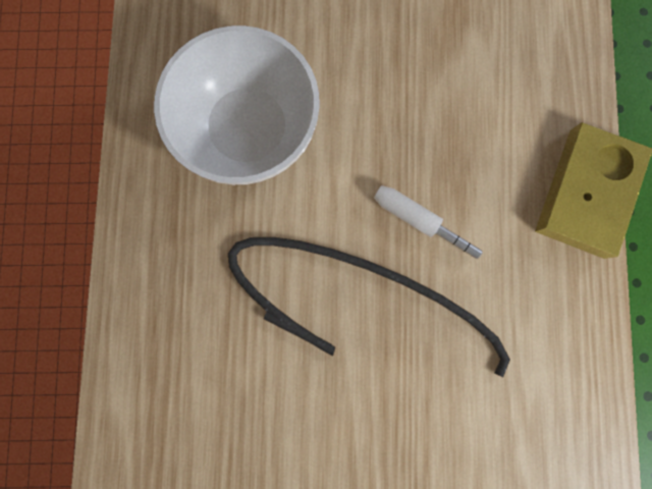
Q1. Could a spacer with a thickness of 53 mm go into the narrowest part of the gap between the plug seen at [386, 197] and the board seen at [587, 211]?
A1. no

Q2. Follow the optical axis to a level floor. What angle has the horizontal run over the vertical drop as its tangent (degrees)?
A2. 7 deg

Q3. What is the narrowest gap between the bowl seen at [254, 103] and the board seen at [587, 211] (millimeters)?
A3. 144 mm

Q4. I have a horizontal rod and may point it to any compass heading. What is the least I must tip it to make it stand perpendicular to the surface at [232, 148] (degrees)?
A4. 90 deg

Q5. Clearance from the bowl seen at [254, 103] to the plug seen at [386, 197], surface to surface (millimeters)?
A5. 50 mm

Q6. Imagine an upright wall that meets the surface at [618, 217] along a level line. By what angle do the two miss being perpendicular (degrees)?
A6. 0 deg

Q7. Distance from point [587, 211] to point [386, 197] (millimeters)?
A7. 117 mm

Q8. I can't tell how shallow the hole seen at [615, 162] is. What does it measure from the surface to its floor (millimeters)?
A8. 5 mm

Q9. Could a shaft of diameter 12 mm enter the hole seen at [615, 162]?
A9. yes

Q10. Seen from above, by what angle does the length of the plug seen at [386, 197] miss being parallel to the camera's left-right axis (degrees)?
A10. 33 deg

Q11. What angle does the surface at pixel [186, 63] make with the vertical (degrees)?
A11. 14 deg

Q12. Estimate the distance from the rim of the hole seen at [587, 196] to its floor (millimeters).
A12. 4 mm

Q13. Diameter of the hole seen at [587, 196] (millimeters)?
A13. 5 mm

